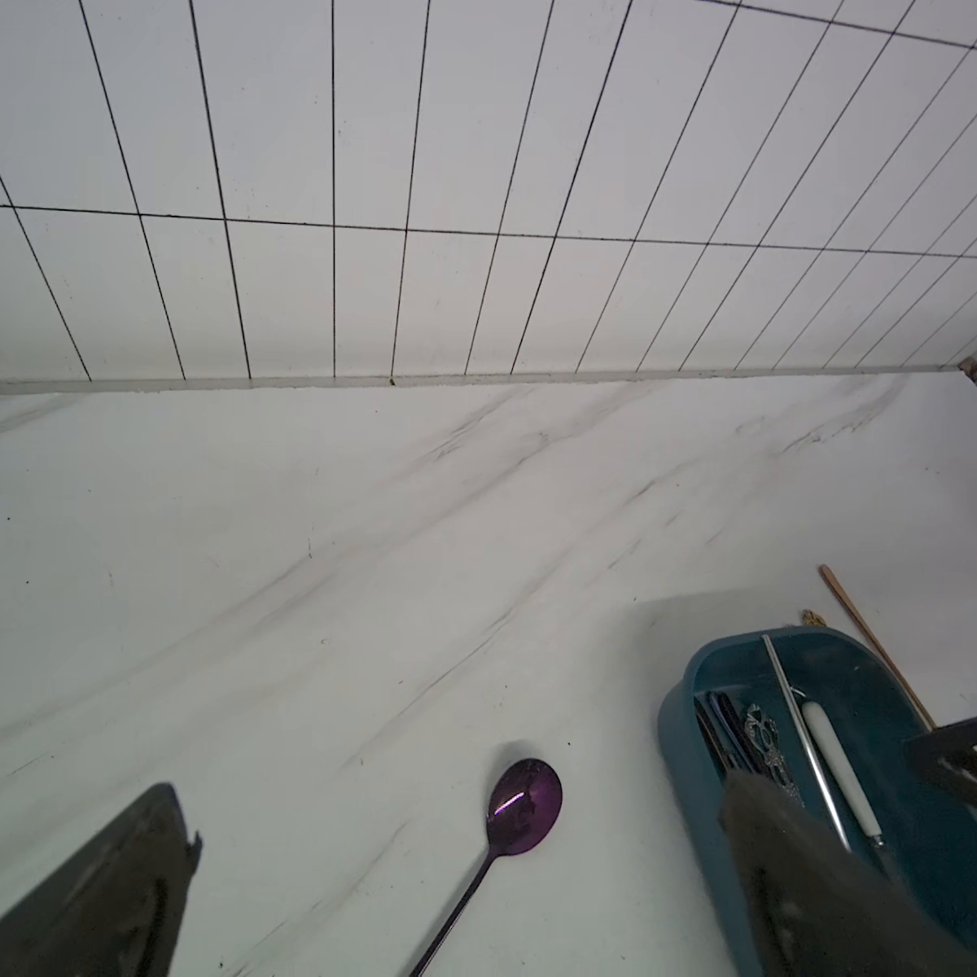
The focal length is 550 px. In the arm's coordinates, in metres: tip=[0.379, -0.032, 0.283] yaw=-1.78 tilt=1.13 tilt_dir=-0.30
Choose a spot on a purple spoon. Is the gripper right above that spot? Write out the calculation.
Purple spoon: pixel (522, 805)
Spot straight below the gripper: (353, 892)
Gap right in the image: about 0.094 m
Gap up in the image: about 0.038 m
Image right, in the arm's axes = (cos(yaw), sin(yaw)) = (cos(-1.78), sin(-1.78)) = (-0.208, -0.978)
Image up, in the arm's axes = (-sin(yaw), cos(yaw)) = (0.978, -0.208)
Move = gap right * image right + gap up * image up = 0.094 * (-0.208, -0.978) + 0.038 * (0.978, -0.208) = (0.018, -0.100) m
Target = tip + move = (0.379, -0.032) + (0.018, -0.100) = (0.397, -0.132) m
Length of the move = sqrt(0.018^2 + (-0.100)^2) = 0.102 m
Lined up (within 0.02 m)? 0.102 >= 0.02, so no
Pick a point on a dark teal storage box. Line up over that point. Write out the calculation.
Dark teal storage box: pixel (679, 720)
Spot straight below the gripper: (353, 892)
Gap right in the image: about 0.188 m
Gap up in the image: about 0.080 m
Image right, in the arm's axes = (cos(yaw), sin(yaw)) = (cos(-1.78), sin(-1.78)) = (-0.208, -0.978)
Image up, in the arm's axes = (-sin(yaw), cos(yaw)) = (0.978, -0.208)
Move = gap right * image right + gap up * image up = 0.188 * (-0.208, -0.978) + 0.080 * (0.978, -0.208) = (0.039, -0.201) m
Target = tip + move = (0.379, -0.032) + (0.039, -0.201) = (0.418, -0.233) m
Length of the move = sqrt(0.039^2 + (-0.201)^2) = 0.205 m
Lined up to begin with (within 0.02 m)? 0.205 >= 0.02, so no
